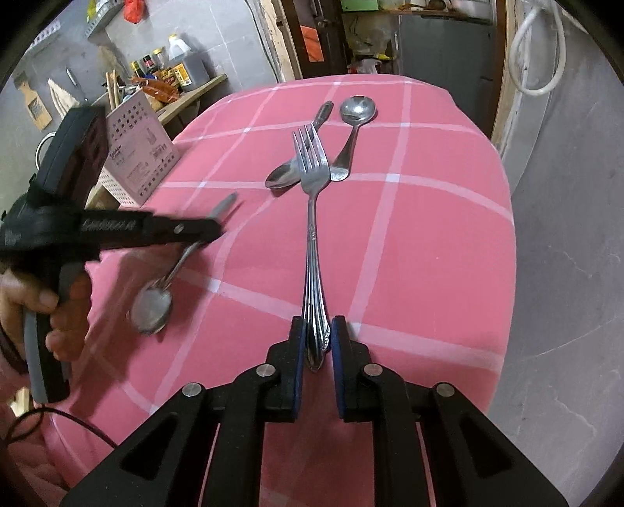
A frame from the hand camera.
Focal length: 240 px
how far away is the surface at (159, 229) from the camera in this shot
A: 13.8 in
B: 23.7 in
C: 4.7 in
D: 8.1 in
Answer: C
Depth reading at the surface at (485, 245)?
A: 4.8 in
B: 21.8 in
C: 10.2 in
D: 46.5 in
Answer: A
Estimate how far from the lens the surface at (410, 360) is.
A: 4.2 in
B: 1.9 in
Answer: A
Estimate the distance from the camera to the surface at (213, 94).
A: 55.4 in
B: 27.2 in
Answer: B
